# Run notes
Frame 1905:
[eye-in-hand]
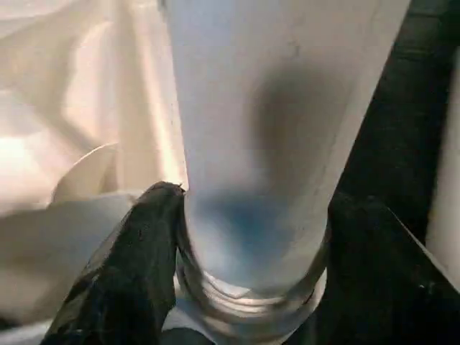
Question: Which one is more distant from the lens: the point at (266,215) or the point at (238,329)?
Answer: point at (238,329)

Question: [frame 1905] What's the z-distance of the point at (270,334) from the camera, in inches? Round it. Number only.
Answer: 3

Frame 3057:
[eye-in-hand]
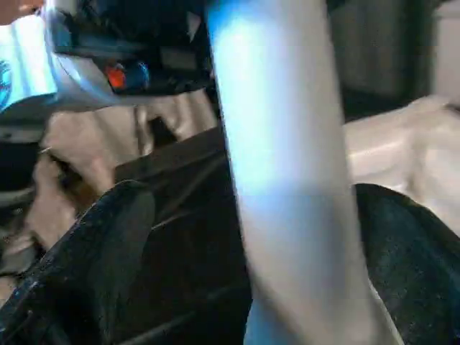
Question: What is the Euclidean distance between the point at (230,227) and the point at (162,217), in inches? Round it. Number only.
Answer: 6

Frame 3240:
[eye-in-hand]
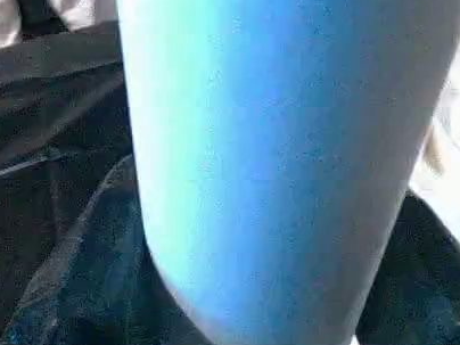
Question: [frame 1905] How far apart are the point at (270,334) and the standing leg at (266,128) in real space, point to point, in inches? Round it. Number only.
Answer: 3

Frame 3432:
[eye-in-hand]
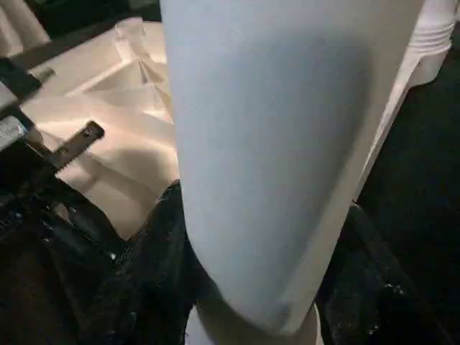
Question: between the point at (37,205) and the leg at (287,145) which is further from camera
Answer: point at (37,205)

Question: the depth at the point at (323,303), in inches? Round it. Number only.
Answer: 3

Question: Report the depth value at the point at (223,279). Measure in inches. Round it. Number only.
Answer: 3

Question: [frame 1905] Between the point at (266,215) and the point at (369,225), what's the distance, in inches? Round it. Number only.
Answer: 1

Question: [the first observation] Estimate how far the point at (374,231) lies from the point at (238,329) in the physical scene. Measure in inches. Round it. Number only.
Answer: 2

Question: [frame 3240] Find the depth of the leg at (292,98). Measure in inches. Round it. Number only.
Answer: 2

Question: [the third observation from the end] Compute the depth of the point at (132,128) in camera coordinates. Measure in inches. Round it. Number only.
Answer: 47

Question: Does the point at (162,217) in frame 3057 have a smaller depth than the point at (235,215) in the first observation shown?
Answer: No

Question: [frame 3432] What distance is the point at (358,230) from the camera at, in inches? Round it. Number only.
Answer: 3

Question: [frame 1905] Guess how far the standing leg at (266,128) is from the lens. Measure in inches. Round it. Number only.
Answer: 2

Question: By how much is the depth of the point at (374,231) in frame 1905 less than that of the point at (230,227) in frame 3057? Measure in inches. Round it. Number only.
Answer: 15

